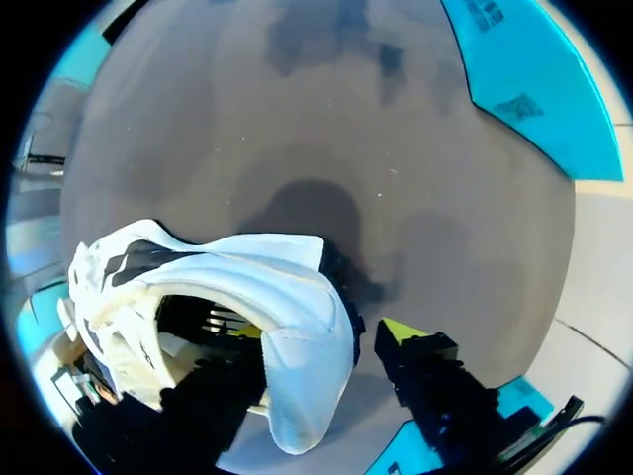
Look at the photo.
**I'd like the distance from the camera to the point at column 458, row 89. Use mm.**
135 millimeters

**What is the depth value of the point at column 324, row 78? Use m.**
0.131 meters

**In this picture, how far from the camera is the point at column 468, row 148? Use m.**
0.147 meters

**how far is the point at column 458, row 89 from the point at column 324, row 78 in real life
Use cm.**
13.4 centimeters

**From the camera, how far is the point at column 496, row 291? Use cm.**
17.5 centimeters

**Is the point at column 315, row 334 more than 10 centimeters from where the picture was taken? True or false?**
false

